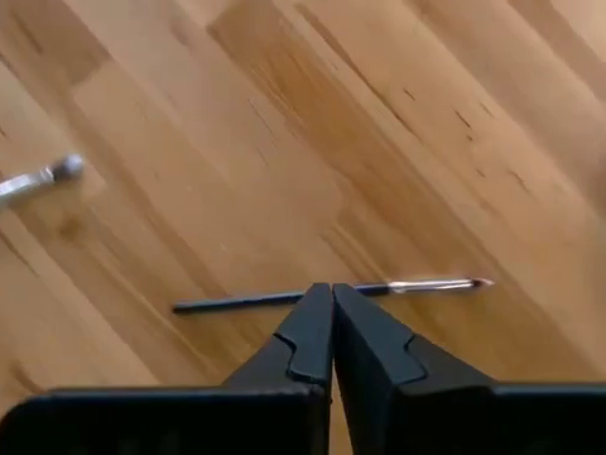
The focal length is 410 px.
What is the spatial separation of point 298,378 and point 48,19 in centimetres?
23.5

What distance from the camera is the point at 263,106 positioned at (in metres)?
0.210

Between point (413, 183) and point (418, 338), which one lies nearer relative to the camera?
point (418, 338)

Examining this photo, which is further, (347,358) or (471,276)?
(471,276)

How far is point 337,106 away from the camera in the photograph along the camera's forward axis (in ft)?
0.696

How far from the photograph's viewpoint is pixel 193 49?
0.693 feet

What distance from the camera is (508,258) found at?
210 millimetres

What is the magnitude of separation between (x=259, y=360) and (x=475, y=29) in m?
0.222

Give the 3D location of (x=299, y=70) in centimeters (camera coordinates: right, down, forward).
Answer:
(-0.2, -8.1, 21.3)

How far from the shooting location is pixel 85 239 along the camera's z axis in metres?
0.200

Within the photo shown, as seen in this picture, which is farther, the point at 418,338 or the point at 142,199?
the point at 142,199

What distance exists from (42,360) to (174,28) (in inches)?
6.97

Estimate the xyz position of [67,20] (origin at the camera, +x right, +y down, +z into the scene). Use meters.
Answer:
(-0.121, -0.106, 0.209)

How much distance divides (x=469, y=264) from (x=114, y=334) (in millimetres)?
178

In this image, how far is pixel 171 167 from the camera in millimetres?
205

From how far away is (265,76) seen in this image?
8.34 inches

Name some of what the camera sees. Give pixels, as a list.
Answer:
- brush (371, 290)

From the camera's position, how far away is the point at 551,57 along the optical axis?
0.220 m
